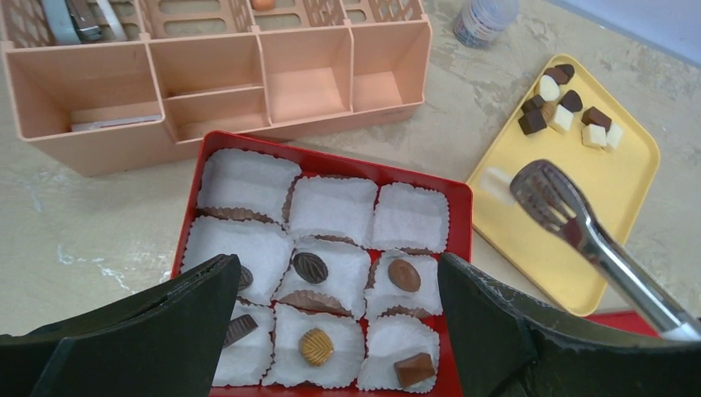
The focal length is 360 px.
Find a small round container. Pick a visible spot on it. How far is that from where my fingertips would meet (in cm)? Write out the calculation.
Where the fingertips would meet: pixel (337, 262), depth ≈ 14.8 cm
Small round container: pixel (478, 32), depth ≈ 43.4 cm
Forward = object depth - fingertip depth = 43.4 - 14.8 = 28.6 cm
Right of the fingertips ≈ 15.8 cm
Down from the fingertips ≈ -23.3 cm
Distance = √(forward² + right² + down²) = √(28.6² + 15.8² + (-23.3)²) = 40.1 cm
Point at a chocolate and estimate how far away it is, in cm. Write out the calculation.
Location: (310, 266)
Opposite edges: (296, 253), (323, 280)
Span in the image = √((323 - 296)² + (280 - 253)²) = 38 px
Physical span ≈ 3.5 cm
Depth = focal length × physical span / span in the image = 360 × 3.5 / 38 = 33.2 cm
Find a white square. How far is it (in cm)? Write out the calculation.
Location: (331, 200)
Opposite edges: (291, 204), (372, 213)
Span in the image = √((372 - 291)² + (213 - 204)²) = 81 px
Physical span ≈ 8.0 cm
Depth = focal length × physical span / span in the image = 360 × 8.0 / 81 = 35.6 cm
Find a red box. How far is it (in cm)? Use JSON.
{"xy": [317, 163], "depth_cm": 33.1}
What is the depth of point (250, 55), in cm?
30.1
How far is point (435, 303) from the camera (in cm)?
35.0
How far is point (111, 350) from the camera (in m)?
0.070
